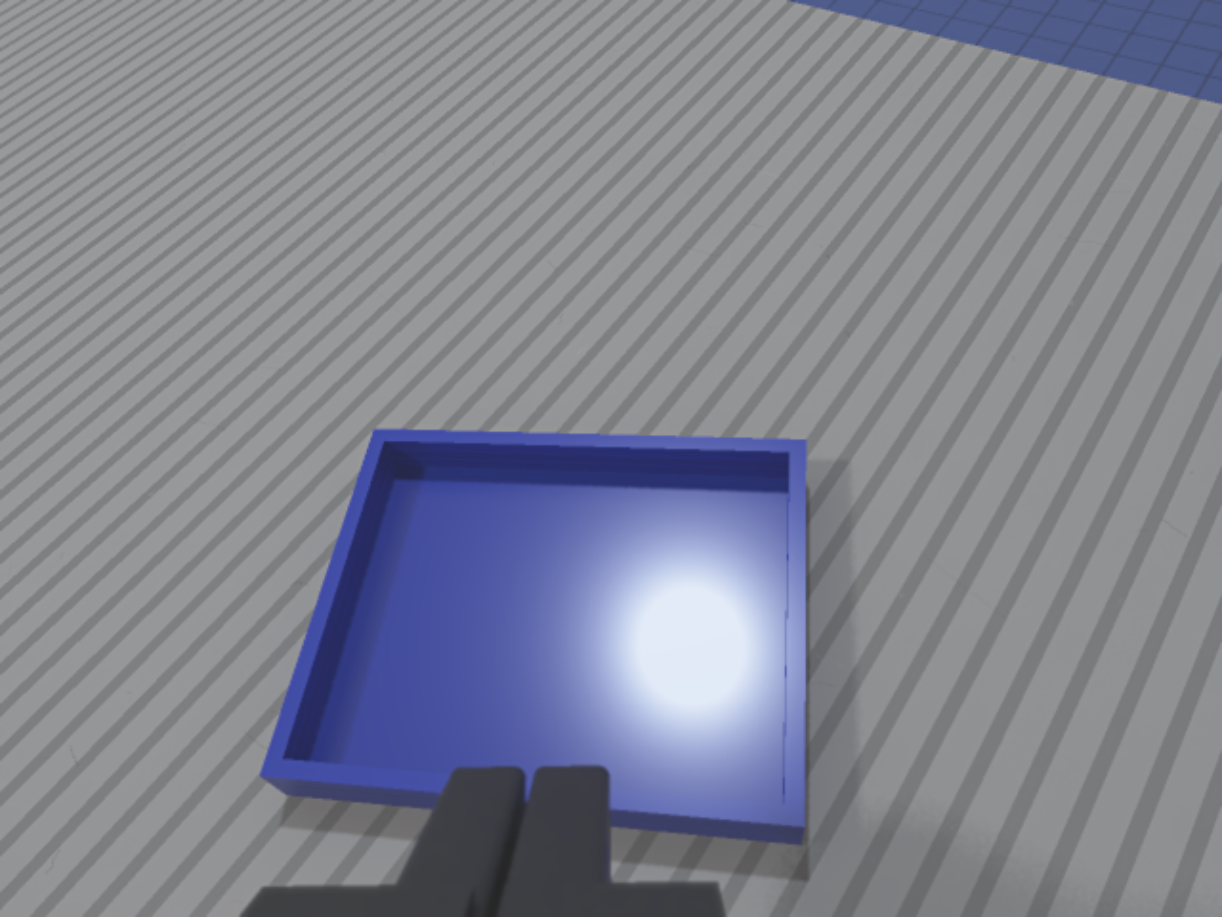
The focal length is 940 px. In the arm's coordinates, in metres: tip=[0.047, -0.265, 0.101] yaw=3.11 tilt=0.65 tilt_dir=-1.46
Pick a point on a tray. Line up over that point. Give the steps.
Tray: at (564, 627)
Spot straight below the gripper: (589, 909)
Gap right in the picture ≈ -0.006 m
Gap up in the picture ≈ 0.059 m
Picture right, in the arm's axes = (cos(yaw), sin(yaw)) = (cos(3.11), sin(3.11)) = (-1.000, 0.032)
Picture up, in the arm's axes = (-sin(yaw), cos(yaw)) = (-0.032, -1.000)
Move = gap right · picture right + gap up · picture up = -0.006 · (-1.000, 0.032) + 0.059 · (-0.032, -1.000) = (0.004, -0.059) m
New position = tip + move = (0.047, -0.265) + (0.004, -0.059) = (0.051, -0.324) m
Length of the move = √(0.004² + (-0.059)²) = 0.059 m
Lined up already (within 0.02 m)? 0.059 ≥ 0.02, so no
